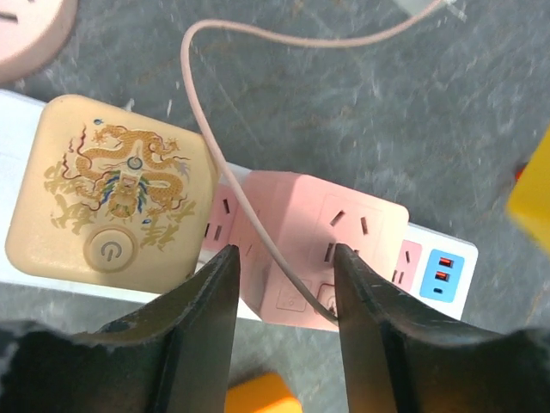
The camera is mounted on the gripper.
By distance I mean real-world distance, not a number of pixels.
Between the spot at (249, 87) and the spot at (390, 118), what's the distance? No need to be exact. Around 105 mm.
Which lies at a shorter distance from the camera: the spot at (169, 329) or the spot at (390, 118)? The spot at (169, 329) is nearer the lens.
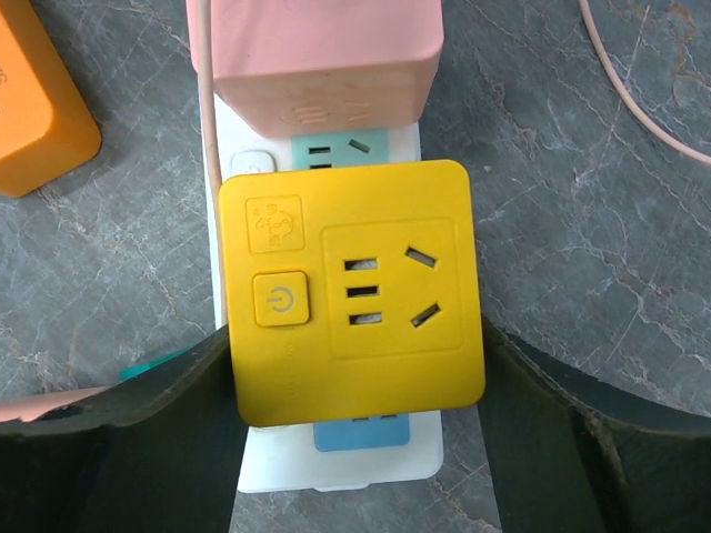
Between the spot at (99, 258) and the spot at (421, 239), what's the distance? No need to be exact. Around 153 mm.
Which lies at a shorter distance from the camera: the spot at (129, 177) or the spot at (384, 283)? The spot at (384, 283) is nearer the lens.
